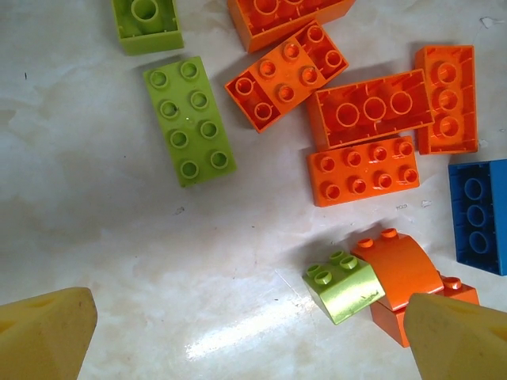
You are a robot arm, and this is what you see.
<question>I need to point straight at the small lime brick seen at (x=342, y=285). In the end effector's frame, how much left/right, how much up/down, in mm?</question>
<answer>right: 47 millimeters and down: 40 millimeters</answer>
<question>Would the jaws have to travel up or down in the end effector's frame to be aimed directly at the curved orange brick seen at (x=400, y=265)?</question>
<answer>down</answer>
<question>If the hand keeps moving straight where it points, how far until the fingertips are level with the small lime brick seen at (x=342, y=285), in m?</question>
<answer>approximately 0.053 meters</answer>
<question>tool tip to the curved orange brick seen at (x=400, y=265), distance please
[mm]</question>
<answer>approximately 108 millimeters</answer>
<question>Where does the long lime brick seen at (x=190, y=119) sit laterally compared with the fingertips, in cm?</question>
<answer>left: 3.2 centimeters</answer>
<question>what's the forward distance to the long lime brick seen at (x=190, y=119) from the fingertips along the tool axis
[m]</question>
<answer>approximately 0.093 meters</answer>
